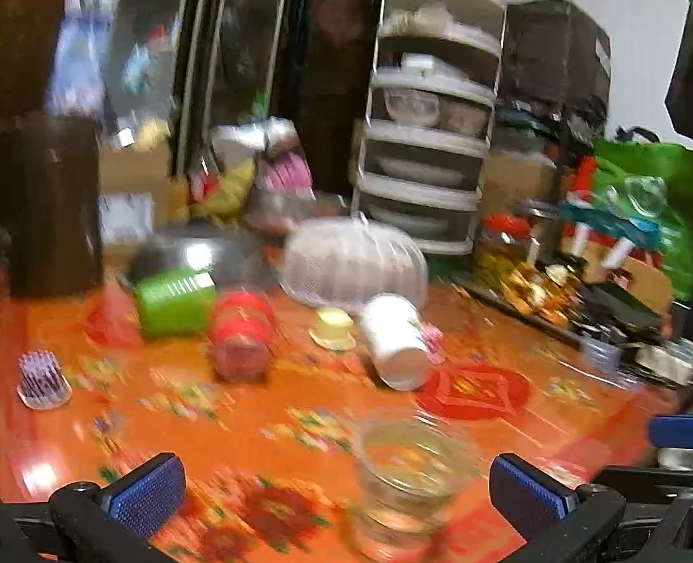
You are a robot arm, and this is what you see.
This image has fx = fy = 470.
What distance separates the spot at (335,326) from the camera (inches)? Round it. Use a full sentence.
The camera is separated from the spot at (335,326) by 21 in.
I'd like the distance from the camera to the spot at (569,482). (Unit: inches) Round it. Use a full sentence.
From the viewpoint of this photo, the spot at (569,482) is 14 in away.
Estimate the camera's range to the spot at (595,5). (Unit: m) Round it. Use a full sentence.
Along the camera's viewing axis, the spot at (595,5) is 1.20 m out.
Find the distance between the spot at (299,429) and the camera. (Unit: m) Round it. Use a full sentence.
In camera coordinates, the spot at (299,429) has a depth of 0.38 m.
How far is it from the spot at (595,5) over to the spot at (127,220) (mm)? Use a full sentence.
The real-world distance between the spot at (595,5) and the spot at (127,220) is approximately 1516 mm.
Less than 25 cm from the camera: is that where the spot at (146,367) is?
no
